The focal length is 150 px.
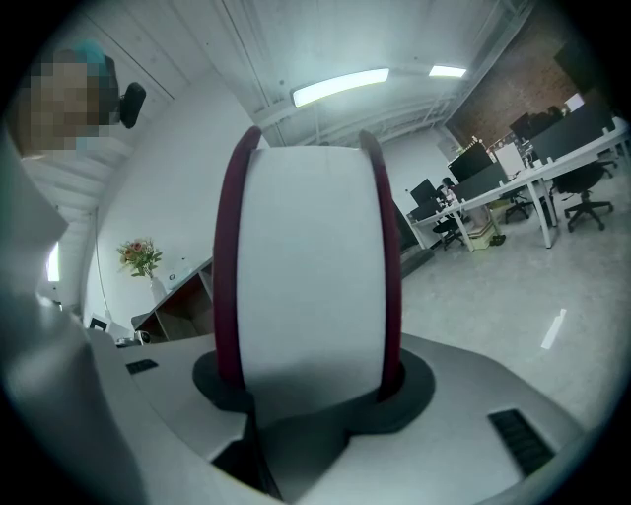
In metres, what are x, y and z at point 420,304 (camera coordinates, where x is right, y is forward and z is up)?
(1.419, 1.724, -0.733)

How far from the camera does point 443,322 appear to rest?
122.4cm

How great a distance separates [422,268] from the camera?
8.238 feet

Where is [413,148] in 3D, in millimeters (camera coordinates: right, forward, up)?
(2524, 3010, 2655)

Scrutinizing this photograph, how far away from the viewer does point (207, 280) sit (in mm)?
348

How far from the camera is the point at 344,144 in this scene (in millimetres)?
2717

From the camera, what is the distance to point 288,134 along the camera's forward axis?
178.9cm

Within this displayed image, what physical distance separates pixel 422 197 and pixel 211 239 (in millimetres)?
3255

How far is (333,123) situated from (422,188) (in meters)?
1.948

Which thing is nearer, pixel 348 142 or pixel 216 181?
pixel 216 181

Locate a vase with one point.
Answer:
[158, 289]

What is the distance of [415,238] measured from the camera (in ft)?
10.033

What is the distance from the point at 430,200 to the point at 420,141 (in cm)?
236.8

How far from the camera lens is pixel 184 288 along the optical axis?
1.258ft

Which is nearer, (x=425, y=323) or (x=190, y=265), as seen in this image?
(x=190, y=265)

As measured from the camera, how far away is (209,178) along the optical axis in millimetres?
504

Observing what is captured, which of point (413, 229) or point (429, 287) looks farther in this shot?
point (413, 229)

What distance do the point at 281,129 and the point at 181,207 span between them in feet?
6.053
